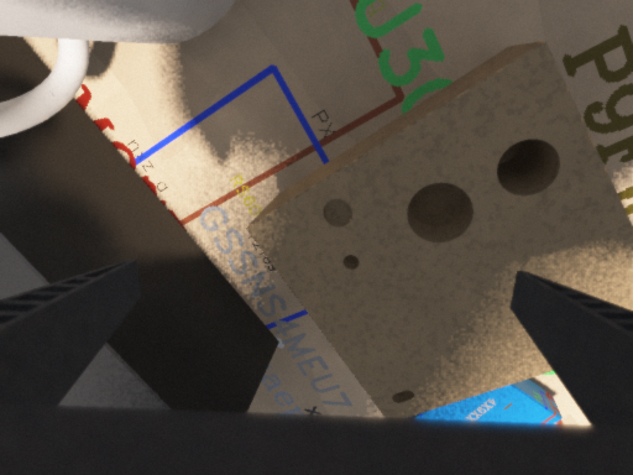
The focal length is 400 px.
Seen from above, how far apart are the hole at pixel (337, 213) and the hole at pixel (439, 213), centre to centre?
approx. 33 mm
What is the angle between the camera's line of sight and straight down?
approx. 26 degrees
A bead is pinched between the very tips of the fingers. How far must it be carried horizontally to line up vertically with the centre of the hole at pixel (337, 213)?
approx. 11 mm
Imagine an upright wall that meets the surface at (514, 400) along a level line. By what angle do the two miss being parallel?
approx. 90 degrees
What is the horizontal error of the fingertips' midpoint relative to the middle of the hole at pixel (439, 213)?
approx. 35 mm
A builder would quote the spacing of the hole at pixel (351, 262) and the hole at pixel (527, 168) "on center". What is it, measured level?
approx. 62 mm
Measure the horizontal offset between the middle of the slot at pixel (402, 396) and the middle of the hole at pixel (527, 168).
approx. 97 mm
